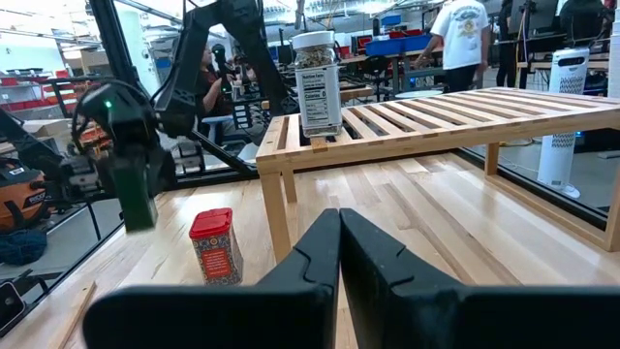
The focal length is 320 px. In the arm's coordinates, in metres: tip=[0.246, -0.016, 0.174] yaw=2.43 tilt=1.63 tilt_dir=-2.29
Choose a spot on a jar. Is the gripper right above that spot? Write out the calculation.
Jar: at (313, 44)
Going straight down, the gripper lands: below the image
Gap right in the image ≈ 0.002 m
Gap up in the image ≈ 0.266 m
Image right, in the arm's axes = (cos(yaw), sin(yaw)) = (cos(2.43), sin(2.43)) = (-0.757, 0.653)
Image up, in the arm's axes = (-sin(yaw), cos(yaw)) = (-0.653, -0.757)
Move = gap right * image right + gap up * image up = 0.002 * (-0.757, 0.653) + 0.266 * (-0.653, -0.757) = (-0.175, -0.200) m
New position = tip + move = (0.246, -0.016) + (-0.175, -0.200) = (0.071, -0.216) m
Distance to move = sqrt((-0.175)^2 + (-0.200)^2) = 0.266 m
Lined up (within 0.02 m)? 0.266 >= 0.02, so no
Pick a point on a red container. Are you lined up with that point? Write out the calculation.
Red container: at (211, 232)
Going straight down, the gripper lands: below the image
Gap right in the image ≈ -0.138 m
Gap up in the image ≈ 0.231 m
Image right, in the arm's axes = (cos(yaw), sin(yaw)) = (cos(2.43), sin(2.43)) = (-0.757, 0.653)
Image up, in the arm's axes = (-sin(yaw), cos(yaw)) = (-0.653, -0.757)
Move = gap right * image right + gap up * image up = -0.138 * (-0.757, 0.653) + 0.231 * (-0.653, -0.757) = (-0.046, -0.265) m
New position = tip + move = (0.246, -0.016) + (-0.046, -0.265) = (0.200, -0.281) m
Distance to move = sqrt((-0.046)^2 + (-0.265)^2) = 0.269 m
Lined up (within 0.02 m)? 0.269 >= 0.02, so no
